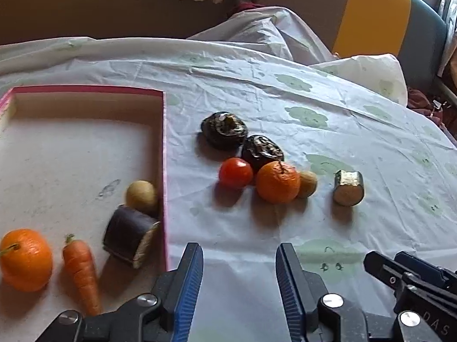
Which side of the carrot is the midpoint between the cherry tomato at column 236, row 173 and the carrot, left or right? right
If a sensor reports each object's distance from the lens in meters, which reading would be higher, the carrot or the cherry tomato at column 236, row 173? the cherry tomato
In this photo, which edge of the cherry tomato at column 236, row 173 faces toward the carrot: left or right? left
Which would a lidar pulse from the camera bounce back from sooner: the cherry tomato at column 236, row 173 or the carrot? the carrot
